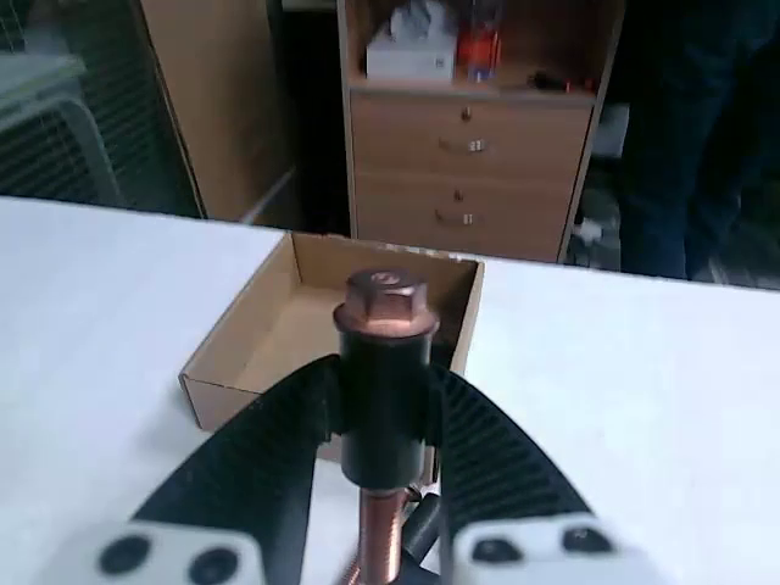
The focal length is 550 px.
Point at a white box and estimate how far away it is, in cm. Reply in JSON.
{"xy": [427, 60], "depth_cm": 113.7}
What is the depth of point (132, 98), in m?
1.068
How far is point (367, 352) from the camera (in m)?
0.121
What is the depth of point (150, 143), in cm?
113.2
